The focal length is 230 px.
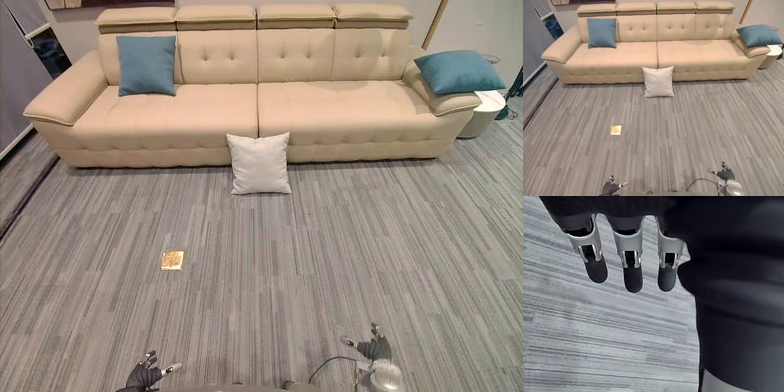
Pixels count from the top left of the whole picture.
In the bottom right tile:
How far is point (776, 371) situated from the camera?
0.202 ft

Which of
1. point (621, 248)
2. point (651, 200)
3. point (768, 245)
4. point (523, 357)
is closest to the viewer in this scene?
point (768, 245)

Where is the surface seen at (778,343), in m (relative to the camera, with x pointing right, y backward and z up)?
(0.035, -0.059, -0.014)

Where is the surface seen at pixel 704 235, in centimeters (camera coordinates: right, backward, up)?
(1.4, -6.4, 1.6)

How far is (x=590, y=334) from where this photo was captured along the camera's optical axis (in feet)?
1.997

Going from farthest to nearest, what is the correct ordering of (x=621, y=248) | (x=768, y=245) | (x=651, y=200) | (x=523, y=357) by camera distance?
1. (x=523, y=357)
2. (x=621, y=248)
3. (x=651, y=200)
4. (x=768, y=245)

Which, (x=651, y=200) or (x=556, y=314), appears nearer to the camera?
(x=651, y=200)

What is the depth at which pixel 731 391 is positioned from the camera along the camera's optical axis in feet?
0.234

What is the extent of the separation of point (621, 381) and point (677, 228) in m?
0.614

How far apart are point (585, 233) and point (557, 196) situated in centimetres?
4.7

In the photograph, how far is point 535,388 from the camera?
0.539 meters

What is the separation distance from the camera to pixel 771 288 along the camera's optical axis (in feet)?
0.181

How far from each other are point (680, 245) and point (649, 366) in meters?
0.566

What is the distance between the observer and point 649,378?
0.651m

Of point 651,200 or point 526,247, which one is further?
point 526,247

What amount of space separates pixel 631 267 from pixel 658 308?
1.751ft

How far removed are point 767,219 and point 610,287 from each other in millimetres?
617

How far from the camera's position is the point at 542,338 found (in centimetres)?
56.7

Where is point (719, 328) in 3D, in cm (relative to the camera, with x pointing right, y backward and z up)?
(2.0, -6.7, -1.0)

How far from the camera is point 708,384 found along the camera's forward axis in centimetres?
8.0

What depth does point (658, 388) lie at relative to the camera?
2.153 feet

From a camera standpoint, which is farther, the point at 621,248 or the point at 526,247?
the point at 526,247
